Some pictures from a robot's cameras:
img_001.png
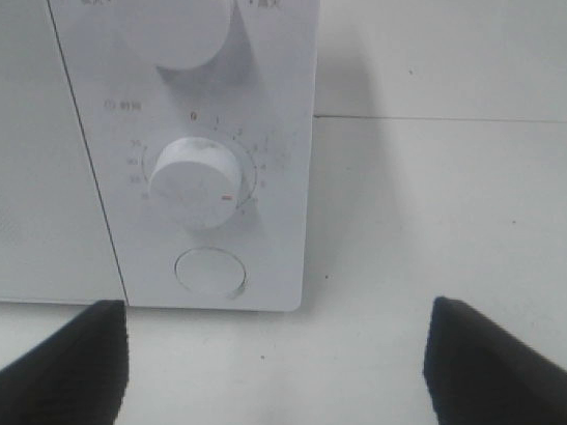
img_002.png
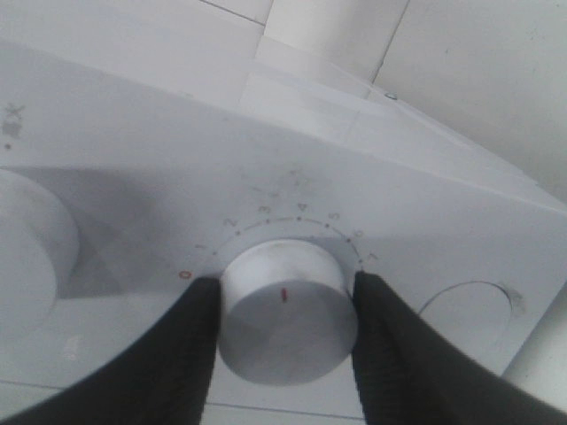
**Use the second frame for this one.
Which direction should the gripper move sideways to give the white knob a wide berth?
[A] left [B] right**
B

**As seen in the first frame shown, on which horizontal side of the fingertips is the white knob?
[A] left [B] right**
A

